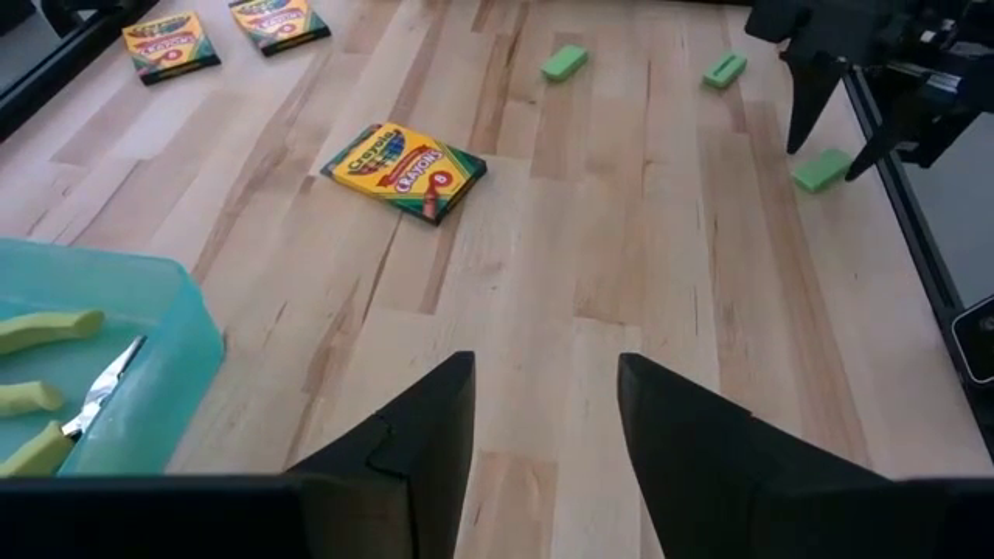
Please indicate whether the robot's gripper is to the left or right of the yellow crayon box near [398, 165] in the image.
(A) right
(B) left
A
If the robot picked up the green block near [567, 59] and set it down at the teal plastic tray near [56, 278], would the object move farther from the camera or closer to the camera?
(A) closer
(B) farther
A
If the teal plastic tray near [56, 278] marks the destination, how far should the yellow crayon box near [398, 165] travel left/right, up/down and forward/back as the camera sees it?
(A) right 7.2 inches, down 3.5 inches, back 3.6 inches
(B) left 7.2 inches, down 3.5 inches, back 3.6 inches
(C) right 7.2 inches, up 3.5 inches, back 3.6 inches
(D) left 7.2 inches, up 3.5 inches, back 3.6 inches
B
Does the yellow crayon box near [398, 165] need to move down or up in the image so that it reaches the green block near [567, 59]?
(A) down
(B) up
B
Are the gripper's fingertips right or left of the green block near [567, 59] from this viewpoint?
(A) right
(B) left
B
